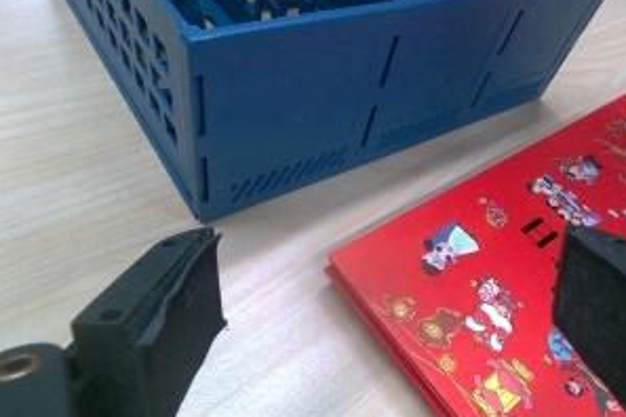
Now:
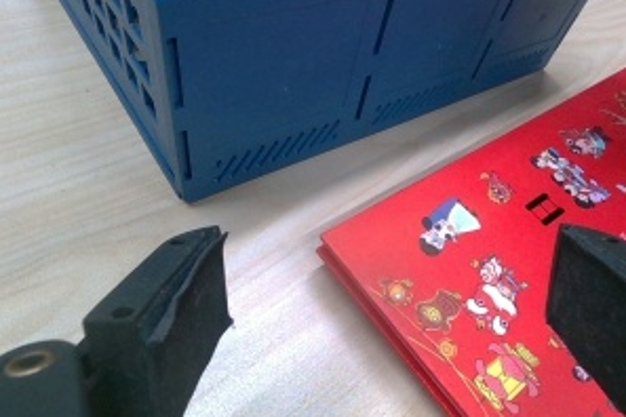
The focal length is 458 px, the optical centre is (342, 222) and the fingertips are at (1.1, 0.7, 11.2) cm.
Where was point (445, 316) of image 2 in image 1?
[445, 333]
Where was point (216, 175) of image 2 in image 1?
[230, 198]
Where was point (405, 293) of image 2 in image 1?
[408, 311]
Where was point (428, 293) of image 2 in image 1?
[430, 311]
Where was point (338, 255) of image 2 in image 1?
[344, 274]
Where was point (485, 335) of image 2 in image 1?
[483, 351]
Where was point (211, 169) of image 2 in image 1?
[227, 192]
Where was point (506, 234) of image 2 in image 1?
[503, 256]
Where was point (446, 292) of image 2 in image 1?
[446, 310]
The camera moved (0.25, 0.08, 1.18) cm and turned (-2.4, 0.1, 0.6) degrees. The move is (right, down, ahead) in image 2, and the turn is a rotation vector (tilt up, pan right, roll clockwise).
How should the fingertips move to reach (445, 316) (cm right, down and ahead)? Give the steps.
Match in image 1: (445, 333)
Lens distortion: small
Without the rotation = (445, 333) rotated by (2.4, -0.1, -0.6) degrees = (444, 312)
Shift in y = 312 − 316 = -4 px, too small to triangulate
Depth by eye ≈ 15.7 cm
Right of the camera = (x − centre x) × depth ÷ focal length = (445 − 342) × 15.7 ÷ 458 = 3.5 cm
Down from the camera = (y − centre y) × depth ÷ focal length = (316 − 222) × 15.7 ÷ 458 = 3.2 cm
From the fingertips = (right, down, depth) − fingertips = (3.5, 3.2, 15.7) − (1.1, 0.7, 11.2) = (2.4, 2.5, 4.5) cm
Between the fingers? no
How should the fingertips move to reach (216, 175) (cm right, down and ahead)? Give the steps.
Match in image 1: (230, 198)
Lens distortion: small, but the point shifts too little to triangulate reliably
Depth by eye ≈ 18.4 cm
Right of the camera = (x − centre x) × depth ÷ focal length = (216 − 342) × 18.4 ÷ 458 = -5.1 cm
Down from the camera = (y − centre y) × depth ÷ focal length = (175 − 222) × 18.4 ÷ 458 = -1.9 cm
From the fingertips = (right, down, depth) − fingertips = (-5.1, -1.9, 18.4) − (1.1, 0.7, 11.2) = (-6.2, -2.6, 7.2) cm
Between the fingers? no
